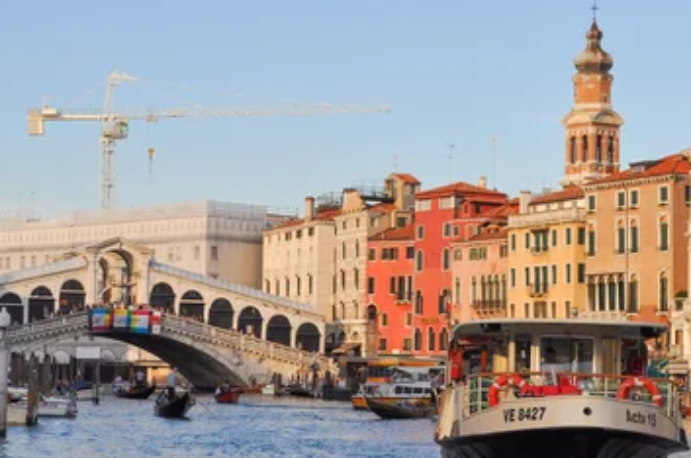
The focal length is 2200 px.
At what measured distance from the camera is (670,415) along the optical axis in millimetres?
27356

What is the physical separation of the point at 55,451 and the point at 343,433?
508 inches

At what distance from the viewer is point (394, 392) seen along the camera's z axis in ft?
230

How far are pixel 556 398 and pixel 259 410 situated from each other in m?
50.4

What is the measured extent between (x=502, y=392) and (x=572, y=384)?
89 centimetres

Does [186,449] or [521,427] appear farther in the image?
[186,449]

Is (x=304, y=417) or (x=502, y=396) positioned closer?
(x=502, y=396)

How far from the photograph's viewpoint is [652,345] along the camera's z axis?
76.1 meters

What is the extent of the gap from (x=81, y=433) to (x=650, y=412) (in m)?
26.7

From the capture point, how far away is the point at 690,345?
7383 cm

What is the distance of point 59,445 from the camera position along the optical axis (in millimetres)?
44031

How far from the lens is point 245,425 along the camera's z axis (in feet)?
193

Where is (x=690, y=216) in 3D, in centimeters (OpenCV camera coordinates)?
(1196, -44, 7682)

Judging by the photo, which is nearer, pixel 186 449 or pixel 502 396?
pixel 502 396

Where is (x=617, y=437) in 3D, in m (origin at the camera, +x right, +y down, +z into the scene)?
(3.16, 2.42, 25.67)

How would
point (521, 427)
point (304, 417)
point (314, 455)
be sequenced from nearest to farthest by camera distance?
point (521, 427), point (314, 455), point (304, 417)

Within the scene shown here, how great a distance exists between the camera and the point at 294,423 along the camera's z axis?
60.7 metres

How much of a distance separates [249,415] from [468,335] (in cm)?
3784

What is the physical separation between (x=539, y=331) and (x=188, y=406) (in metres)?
37.4

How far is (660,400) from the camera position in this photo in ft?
89.8

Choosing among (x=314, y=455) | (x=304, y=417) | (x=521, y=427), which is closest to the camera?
(x=521, y=427)

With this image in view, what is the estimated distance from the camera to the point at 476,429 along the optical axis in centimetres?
2725

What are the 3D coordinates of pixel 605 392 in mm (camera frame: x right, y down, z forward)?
(3178, 1996, 26960)
